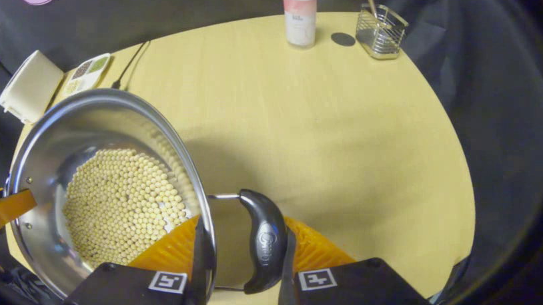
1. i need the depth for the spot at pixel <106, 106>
Roughly 15.1 cm.
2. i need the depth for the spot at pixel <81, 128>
Roughly 16.7 cm.
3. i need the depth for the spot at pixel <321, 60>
Roughly 37.8 cm.
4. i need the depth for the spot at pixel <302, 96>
Roughly 34.4 cm.
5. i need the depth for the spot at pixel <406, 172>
Roughly 28.0 cm.
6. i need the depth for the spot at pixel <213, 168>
Roughly 29.8 cm.
